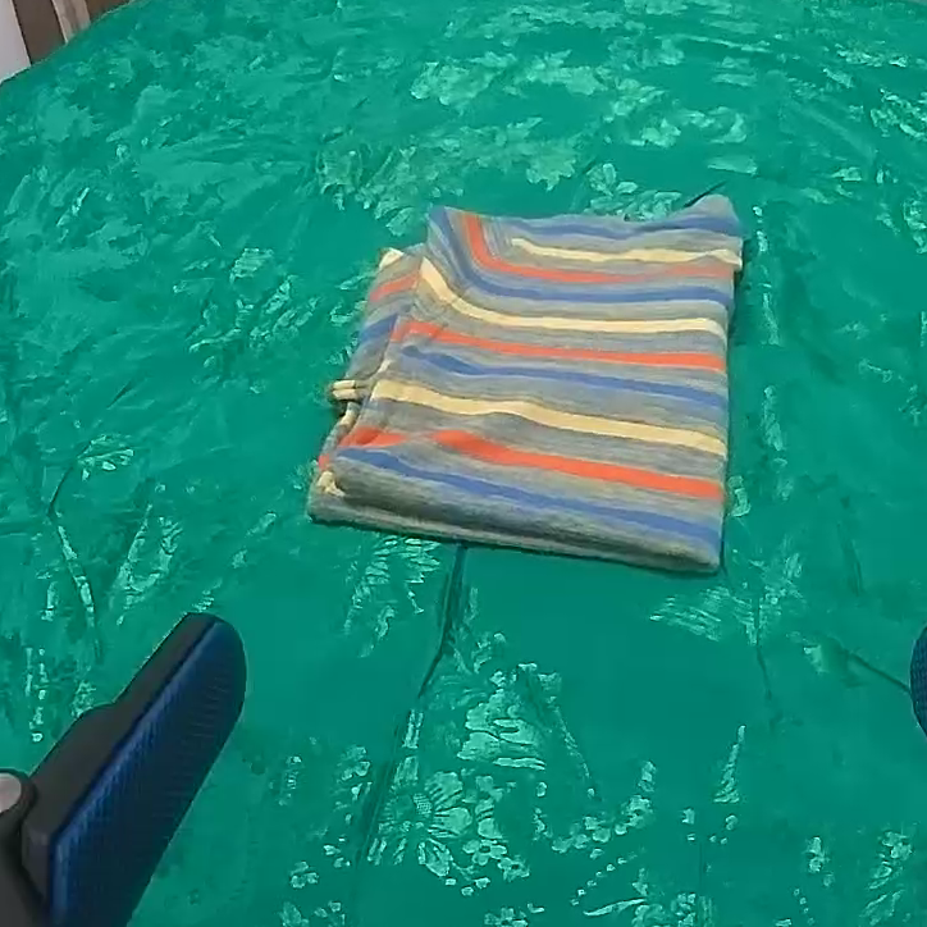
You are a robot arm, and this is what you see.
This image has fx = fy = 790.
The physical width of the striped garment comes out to 20 centimetres.
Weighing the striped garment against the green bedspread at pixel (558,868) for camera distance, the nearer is the green bedspread.
